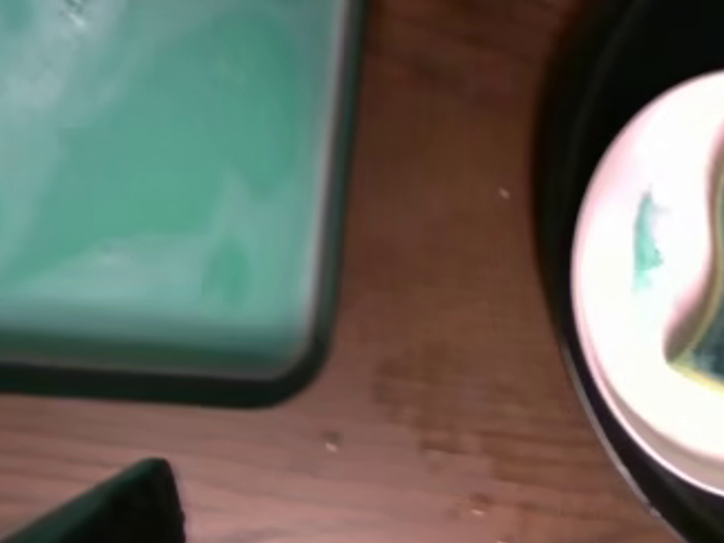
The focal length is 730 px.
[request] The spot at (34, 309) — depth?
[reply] About 28.5 centimetres.
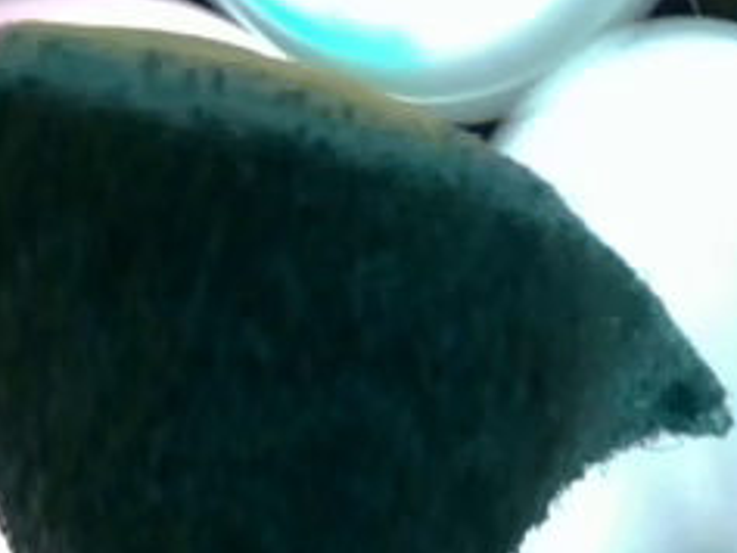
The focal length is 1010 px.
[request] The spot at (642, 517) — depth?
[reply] About 32.4 centimetres.
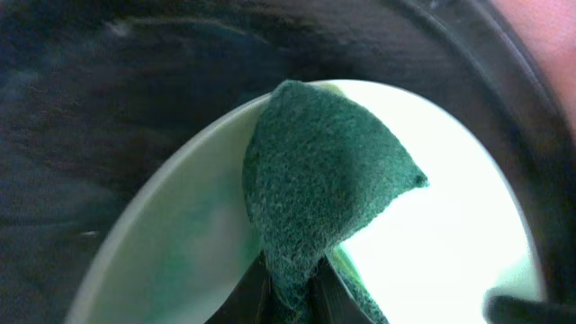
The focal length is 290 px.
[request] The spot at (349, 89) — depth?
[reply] About 12.8 centimetres.
